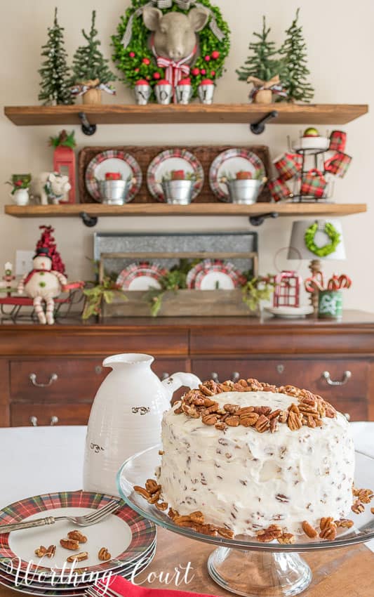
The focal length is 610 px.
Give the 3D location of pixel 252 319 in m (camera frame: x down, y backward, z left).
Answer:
(0.09, -2.66, -0.29)

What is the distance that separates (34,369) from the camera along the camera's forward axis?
2.45 m

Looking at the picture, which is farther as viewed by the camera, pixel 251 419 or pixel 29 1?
pixel 29 1

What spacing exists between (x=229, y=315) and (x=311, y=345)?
448 mm

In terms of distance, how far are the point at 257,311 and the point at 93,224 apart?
0.91 metres

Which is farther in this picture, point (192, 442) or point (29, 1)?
point (29, 1)

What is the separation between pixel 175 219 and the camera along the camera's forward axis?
3.02 metres

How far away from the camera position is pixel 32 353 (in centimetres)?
245

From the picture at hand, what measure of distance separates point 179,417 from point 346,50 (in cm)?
270

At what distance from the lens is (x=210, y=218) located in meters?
3.02

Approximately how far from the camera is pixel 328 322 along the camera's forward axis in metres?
2.51

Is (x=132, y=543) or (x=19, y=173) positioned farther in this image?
(x=19, y=173)

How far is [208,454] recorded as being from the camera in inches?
31.0

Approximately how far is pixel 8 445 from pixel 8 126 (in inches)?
82.2

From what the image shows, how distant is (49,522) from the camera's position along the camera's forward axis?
81cm

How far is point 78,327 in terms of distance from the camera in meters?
2.43

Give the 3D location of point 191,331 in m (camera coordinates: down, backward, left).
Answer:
(0.13, -2.46, -0.02)

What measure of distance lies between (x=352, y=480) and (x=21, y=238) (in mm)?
2468

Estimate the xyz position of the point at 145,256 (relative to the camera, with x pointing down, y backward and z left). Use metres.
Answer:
(-0.20, -2.85, 0.19)

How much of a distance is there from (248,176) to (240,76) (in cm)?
49

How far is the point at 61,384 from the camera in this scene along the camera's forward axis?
245cm
